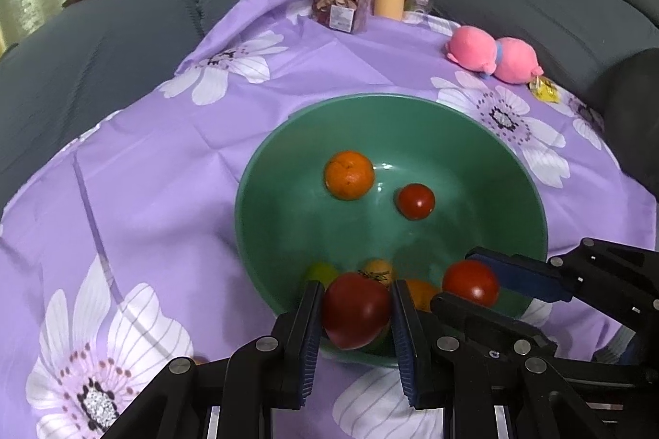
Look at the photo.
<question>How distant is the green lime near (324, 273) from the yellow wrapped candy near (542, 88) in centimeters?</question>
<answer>55.8</answer>
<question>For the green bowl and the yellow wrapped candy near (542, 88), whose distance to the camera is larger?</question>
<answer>yellow wrapped candy</answer>
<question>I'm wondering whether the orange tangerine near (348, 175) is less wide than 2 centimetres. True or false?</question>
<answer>false</answer>
